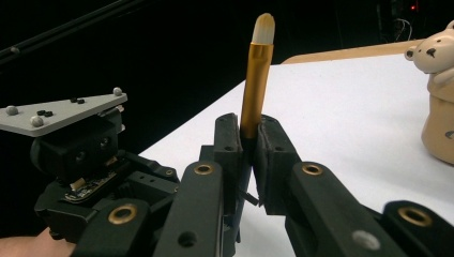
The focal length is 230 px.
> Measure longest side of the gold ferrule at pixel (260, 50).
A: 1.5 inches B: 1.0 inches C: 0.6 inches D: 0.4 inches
A
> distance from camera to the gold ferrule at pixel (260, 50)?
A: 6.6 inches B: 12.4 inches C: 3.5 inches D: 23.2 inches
C
